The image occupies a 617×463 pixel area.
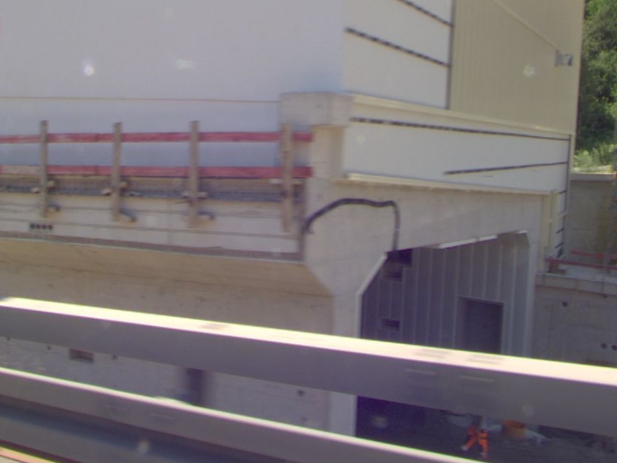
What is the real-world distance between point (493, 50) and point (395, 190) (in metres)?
6.41

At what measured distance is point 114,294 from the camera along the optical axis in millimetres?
13467

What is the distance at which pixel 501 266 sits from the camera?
27174mm

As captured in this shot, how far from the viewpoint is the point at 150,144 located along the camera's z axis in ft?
39.8

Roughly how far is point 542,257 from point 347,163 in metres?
18.9

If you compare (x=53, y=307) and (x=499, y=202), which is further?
(x=499, y=202)

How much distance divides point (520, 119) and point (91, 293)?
44.0 feet

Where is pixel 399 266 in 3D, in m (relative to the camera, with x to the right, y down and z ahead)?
(3.44, 1.25, 28.98)

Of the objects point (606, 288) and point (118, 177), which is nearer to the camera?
point (118, 177)

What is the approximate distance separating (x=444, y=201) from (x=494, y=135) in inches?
148

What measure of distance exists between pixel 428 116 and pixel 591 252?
66.1ft

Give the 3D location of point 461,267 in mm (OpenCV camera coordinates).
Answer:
(5571, 1242, 27820)

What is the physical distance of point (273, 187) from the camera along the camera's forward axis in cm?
1052

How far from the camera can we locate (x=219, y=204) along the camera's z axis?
1096 centimetres

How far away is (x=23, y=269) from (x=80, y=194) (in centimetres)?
329

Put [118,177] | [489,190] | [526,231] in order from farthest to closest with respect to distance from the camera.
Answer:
[526,231] → [489,190] → [118,177]

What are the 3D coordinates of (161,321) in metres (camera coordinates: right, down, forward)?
(-2.62, 1.53, 13.02)

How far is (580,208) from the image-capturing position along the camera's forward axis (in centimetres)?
3219

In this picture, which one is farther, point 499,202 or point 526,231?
point 526,231

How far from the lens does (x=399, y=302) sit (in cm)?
2902

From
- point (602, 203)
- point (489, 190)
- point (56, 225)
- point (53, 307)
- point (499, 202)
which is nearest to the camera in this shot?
point (56, 225)

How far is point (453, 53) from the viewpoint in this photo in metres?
15.1

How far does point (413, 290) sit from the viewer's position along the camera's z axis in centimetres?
2872
